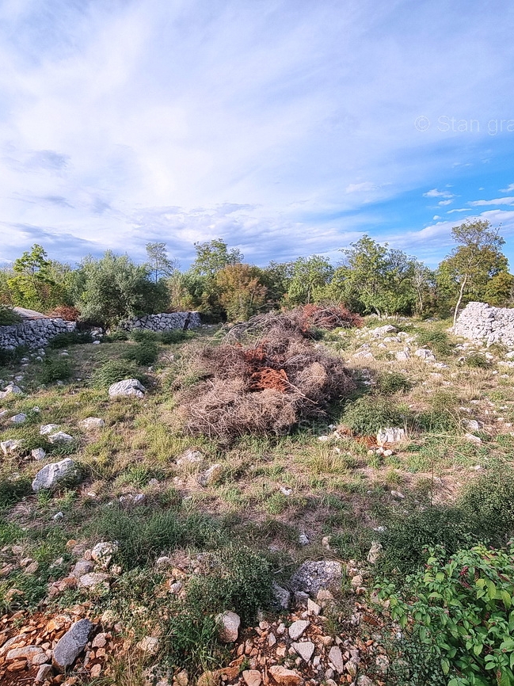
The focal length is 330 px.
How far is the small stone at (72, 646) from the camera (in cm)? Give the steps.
Edges: (89, 620), (55, 665)
True span: about 36.9 cm
Span in pixels = sqrt((89 - 55)^2 + (665 - 620)^2) = 56 px
Distance = focal length * true span / span in pixels = 330 * 36.9 / 56 = 217.4 cm
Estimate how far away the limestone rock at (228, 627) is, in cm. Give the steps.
Edges: (228, 610), (228, 642)
True span: about 22.4 cm
Span in pixels = 642 - 610 = 32 px
Distance = focal length * true span / span in pixels = 330 * 22.4 / 32 = 231.0 cm
